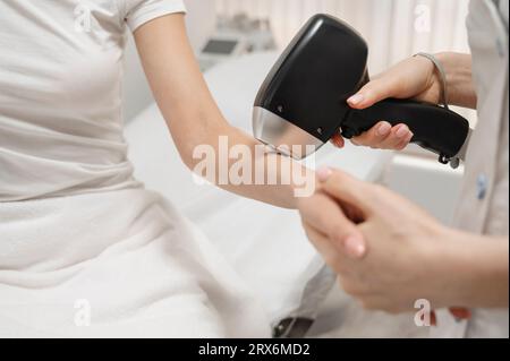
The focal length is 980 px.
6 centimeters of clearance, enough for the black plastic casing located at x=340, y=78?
no
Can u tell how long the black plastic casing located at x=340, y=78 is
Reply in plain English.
Roughly 22.9 centimeters.
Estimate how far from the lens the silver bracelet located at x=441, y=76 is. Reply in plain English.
119.6 centimeters or so.
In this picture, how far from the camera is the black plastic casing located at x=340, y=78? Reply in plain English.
110.1 centimeters, roughly.
